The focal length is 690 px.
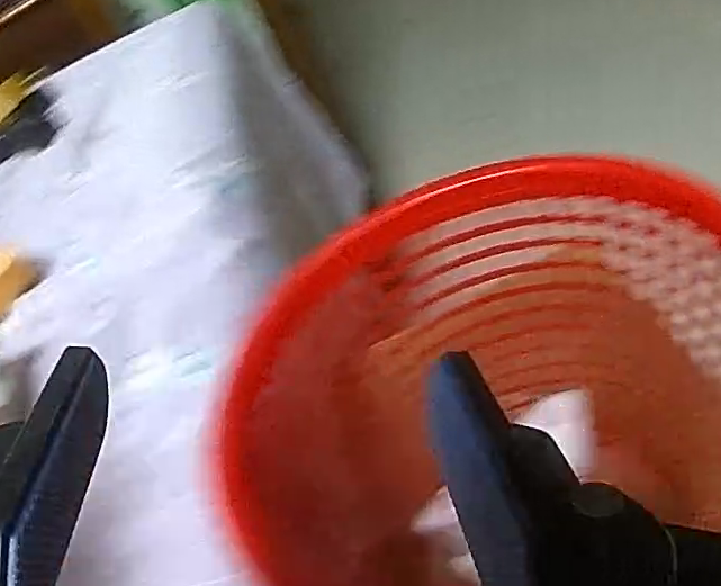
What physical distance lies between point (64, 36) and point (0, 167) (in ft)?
1.45

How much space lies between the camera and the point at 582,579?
0.07 meters

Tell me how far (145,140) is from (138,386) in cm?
28.7

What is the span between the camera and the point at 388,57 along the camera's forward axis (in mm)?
2237

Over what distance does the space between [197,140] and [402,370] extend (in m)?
0.27

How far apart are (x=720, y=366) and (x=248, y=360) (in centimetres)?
18.6

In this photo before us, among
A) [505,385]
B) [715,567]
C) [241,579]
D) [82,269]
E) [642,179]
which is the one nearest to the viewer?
[715,567]

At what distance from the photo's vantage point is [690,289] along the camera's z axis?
260 millimetres

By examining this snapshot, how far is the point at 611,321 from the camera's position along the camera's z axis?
11.88 inches

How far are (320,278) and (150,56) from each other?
1.719ft

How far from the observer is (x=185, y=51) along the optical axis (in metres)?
0.67

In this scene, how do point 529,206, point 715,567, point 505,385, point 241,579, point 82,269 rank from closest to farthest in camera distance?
1. point 715,567
2. point 241,579
3. point 529,206
4. point 505,385
5. point 82,269

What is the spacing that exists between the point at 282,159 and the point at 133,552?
1.237ft

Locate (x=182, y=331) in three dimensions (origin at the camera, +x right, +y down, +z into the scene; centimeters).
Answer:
(-8.6, 2.0, 32.8)

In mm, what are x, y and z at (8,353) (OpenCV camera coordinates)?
(-212, 43, 383)

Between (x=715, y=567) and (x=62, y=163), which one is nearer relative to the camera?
(x=715, y=567)

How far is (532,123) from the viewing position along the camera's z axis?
1692 mm

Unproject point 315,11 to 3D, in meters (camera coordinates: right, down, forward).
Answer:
(-0.179, -1.213, 2.817)

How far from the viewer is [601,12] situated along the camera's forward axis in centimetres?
194.7

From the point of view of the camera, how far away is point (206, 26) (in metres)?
0.71

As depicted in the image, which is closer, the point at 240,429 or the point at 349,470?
the point at 240,429

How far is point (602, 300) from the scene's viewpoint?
0.30 m

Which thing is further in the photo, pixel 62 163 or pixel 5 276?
pixel 62 163
